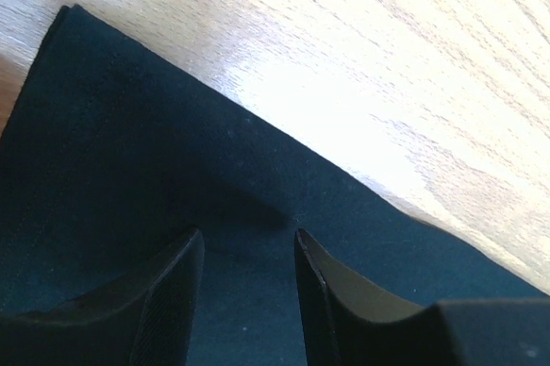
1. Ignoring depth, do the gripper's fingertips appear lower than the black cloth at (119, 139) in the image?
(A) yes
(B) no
(A)
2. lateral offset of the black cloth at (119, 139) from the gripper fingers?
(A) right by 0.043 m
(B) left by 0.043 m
(B)
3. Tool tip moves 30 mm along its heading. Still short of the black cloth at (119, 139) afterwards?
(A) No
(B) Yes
(A)
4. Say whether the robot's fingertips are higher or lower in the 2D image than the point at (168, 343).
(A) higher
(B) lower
(A)
